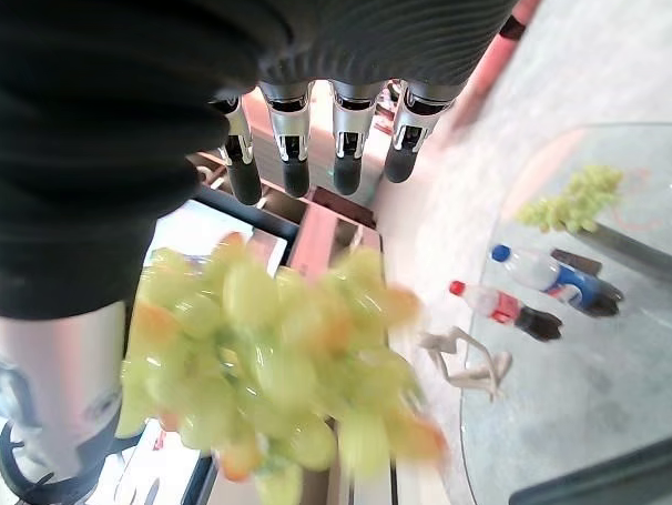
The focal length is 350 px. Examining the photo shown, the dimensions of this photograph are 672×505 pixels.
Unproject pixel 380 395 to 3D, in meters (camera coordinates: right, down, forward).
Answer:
(0.013, 0.042, 0.101)

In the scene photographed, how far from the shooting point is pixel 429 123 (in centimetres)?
15.3

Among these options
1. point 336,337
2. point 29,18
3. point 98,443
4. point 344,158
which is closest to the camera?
point 29,18

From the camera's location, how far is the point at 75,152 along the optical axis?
0.044 meters

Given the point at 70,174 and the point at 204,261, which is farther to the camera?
the point at 204,261

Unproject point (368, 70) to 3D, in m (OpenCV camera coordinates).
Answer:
(0.009, -0.049, 0.099)

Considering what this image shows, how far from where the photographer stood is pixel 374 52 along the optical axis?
89mm

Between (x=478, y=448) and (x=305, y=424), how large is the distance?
0.788m

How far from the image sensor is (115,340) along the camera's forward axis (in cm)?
6.4

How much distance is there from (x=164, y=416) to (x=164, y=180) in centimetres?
9.9

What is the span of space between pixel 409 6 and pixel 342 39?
16 millimetres

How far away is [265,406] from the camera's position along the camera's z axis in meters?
0.120

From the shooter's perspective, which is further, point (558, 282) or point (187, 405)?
point (558, 282)

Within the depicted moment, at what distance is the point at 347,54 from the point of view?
9.0 cm

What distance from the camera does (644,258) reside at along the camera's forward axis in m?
0.583

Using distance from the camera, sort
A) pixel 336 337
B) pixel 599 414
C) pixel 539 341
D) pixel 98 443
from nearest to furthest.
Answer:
pixel 98 443, pixel 336 337, pixel 599 414, pixel 539 341

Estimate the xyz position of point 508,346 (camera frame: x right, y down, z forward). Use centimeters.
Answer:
(37.7, 20.8, 77.0)

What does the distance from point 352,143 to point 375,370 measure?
0.351ft

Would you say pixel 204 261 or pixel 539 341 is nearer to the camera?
pixel 204 261

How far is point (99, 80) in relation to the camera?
44 millimetres

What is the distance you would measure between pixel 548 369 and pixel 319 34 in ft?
2.480

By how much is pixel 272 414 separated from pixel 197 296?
50 millimetres

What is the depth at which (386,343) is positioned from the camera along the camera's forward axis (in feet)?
0.403
